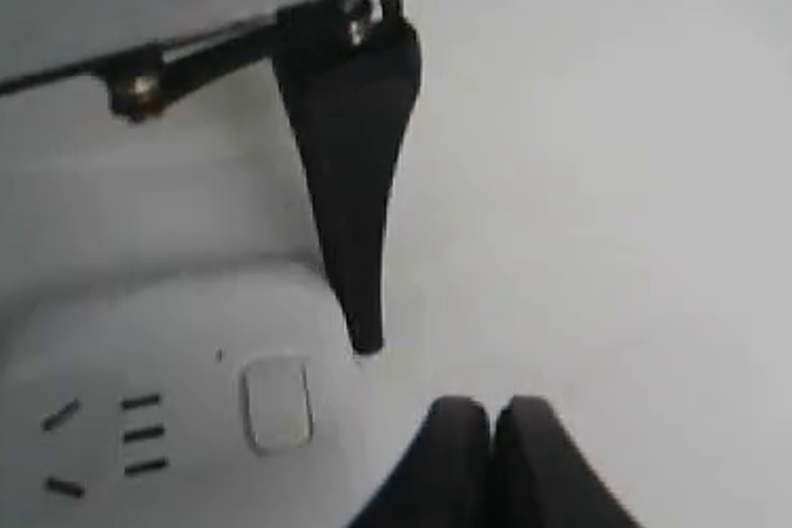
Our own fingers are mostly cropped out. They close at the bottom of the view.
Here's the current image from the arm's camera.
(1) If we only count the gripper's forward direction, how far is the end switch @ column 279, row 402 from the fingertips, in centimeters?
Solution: Something like 8.1 centimeters.
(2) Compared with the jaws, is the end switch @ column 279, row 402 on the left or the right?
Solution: I'd say left.
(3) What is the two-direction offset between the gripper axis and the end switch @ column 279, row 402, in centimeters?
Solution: Shift 4.0 centimeters to the left and 3.0 centimeters down.
